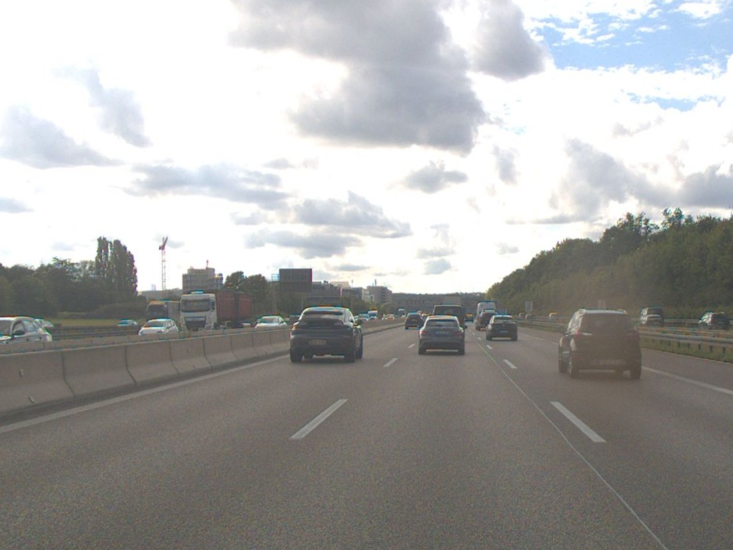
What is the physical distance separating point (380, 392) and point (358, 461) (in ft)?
31.3

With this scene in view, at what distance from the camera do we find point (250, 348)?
1399 inches

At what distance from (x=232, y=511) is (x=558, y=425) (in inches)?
284

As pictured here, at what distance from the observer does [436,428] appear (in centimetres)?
1446

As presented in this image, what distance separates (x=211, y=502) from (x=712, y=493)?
4218 mm

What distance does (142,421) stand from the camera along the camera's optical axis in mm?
15603

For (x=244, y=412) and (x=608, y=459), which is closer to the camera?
(x=608, y=459)

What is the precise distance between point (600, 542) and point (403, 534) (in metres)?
1.37

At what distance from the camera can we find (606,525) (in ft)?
25.0

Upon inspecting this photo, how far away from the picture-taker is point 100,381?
20534mm

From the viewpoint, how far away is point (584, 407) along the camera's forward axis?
1749cm

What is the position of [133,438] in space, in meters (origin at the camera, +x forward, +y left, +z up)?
(13.34, 2.81, -1.89)

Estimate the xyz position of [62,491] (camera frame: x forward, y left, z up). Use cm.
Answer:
(951, 260, -177)

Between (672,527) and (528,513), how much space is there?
115 cm

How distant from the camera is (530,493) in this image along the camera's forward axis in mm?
9053

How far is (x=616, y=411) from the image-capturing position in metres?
16.8

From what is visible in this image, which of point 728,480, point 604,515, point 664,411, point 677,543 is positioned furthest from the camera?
point 664,411

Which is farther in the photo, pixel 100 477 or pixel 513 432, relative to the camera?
pixel 513 432

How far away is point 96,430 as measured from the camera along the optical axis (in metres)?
14.4

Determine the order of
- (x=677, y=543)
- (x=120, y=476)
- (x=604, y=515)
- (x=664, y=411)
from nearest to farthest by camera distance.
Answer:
(x=677, y=543) → (x=604, y=515) → (x=120, y=476) → (x=664, y=411)

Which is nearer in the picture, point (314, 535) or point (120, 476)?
point (314, 535)

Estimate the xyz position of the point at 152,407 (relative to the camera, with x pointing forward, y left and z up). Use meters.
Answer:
(17.68, 3.42, -2.03)

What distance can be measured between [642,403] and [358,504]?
1068cm
